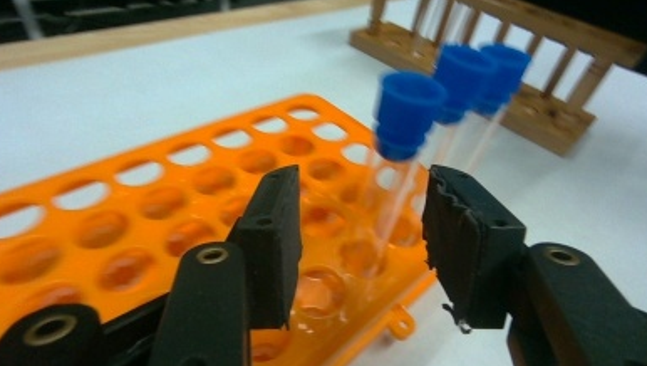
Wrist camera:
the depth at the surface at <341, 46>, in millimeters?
392 mm
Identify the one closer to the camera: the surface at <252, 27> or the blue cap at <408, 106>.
the blue cap at <408, 106>
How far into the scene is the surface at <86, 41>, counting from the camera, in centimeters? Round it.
38 cm
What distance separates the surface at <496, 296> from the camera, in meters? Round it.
0.07 m
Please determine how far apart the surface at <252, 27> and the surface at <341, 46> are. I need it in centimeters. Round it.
10 cm
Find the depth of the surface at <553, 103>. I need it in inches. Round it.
13 in
